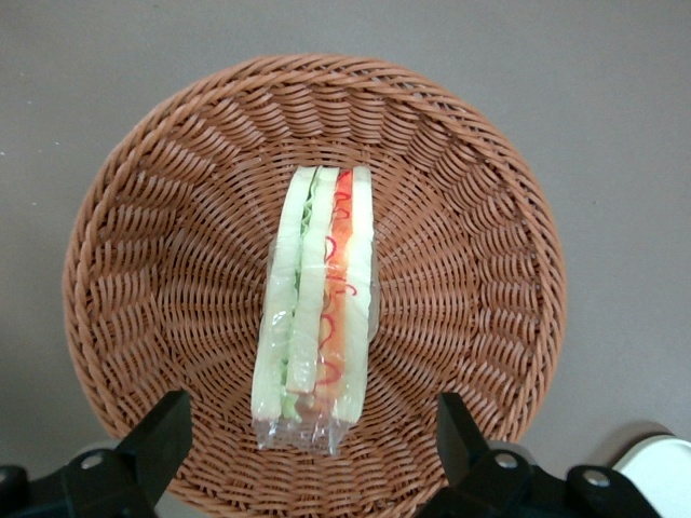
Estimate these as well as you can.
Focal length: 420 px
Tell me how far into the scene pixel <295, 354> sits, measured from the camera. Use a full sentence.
Pixel <295, 354> appears at a camera distance of 18.0 cm.
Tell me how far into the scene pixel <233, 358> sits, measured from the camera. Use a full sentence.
Pixel <233, 358> appears at a camera distance of 29.0 cm.
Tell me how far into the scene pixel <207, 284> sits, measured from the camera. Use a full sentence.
Pixel <207, 284> appears at a camera distance of 28.1 cm.
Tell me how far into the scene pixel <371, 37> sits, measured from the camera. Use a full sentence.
Pixel <371, 37> appears at a camera distance of 27.3 cm.
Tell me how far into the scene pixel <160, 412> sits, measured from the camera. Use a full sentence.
Pixel <160, 412> appears at a camera distance of 13.0 cm.
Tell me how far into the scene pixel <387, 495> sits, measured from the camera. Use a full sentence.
Pixel <387, 495> appears at a camera distance of 27.4 cm.
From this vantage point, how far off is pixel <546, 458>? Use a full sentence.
The range from the camera to pixel <546, 458> is 32.6 cm.
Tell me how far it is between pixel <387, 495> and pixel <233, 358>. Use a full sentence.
The segment joining pixel <387, 495> and pixel <233, 358> has a length of 13.7 cm.
